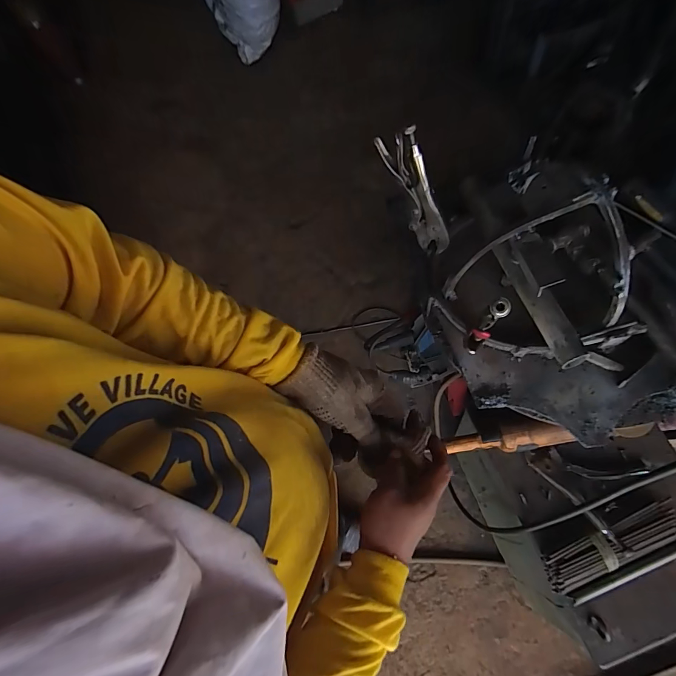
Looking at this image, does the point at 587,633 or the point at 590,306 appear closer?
the point at 590,306

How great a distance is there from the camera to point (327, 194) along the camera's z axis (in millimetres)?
1811

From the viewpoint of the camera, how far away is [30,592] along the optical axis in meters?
0.14

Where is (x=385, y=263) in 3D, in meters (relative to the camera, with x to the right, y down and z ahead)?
(0.193, -0.281, 1.523)

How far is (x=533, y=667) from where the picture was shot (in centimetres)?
91.0

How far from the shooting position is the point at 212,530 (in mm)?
191

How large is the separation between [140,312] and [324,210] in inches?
58.49

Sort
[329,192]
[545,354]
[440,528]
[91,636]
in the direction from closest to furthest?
[91,636], [545,354], [440,528], [329,192]

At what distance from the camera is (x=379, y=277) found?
1508mm

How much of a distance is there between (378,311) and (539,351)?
99.8cm

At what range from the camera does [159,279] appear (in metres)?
0.34

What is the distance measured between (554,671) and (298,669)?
1.08m

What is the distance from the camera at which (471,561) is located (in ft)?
3.40

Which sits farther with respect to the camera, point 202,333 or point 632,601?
point 632,601

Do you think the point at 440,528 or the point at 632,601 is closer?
the point at 632,601

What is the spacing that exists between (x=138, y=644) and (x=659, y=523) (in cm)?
79.3

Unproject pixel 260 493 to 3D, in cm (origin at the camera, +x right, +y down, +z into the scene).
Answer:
(-5.5, 11.4, 27.5)

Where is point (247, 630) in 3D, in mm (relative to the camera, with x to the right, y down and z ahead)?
(-45, 147, 183)

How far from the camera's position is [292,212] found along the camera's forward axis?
68.71 inches

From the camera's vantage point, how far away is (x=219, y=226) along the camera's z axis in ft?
6.18

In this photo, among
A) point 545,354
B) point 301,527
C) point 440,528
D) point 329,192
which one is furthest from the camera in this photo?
point 329,192

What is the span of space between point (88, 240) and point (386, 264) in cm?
129.1

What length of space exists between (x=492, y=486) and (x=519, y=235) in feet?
2.16
